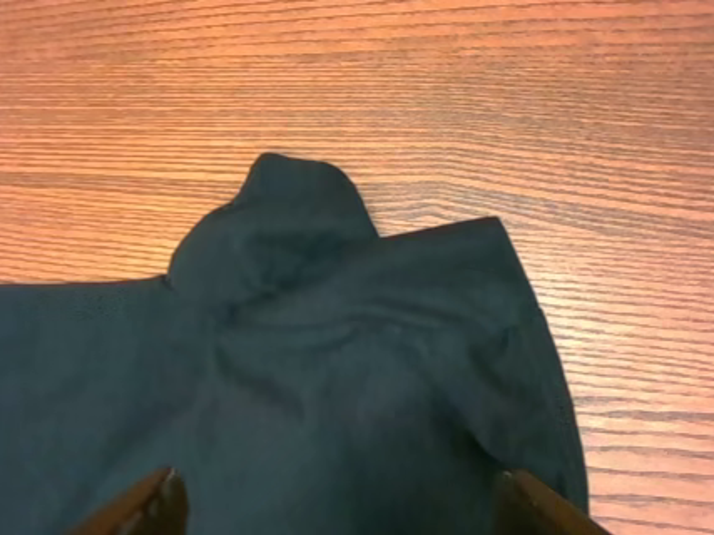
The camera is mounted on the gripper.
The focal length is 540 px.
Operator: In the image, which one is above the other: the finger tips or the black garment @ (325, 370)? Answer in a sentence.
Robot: In the image, the black garment @ (325, 370) is above the finger tips.
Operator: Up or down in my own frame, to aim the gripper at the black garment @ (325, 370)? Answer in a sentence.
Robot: For pointing at the black garment @ (325, 370), the required vertical shift in the gripper frame is down.
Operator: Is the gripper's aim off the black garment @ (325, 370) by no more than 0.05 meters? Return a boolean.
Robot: False
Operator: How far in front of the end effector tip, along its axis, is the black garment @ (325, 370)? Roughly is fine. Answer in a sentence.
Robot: For the fingertips to be even with the black garment @ (325, 370), the arm must advance 0.17 meters.
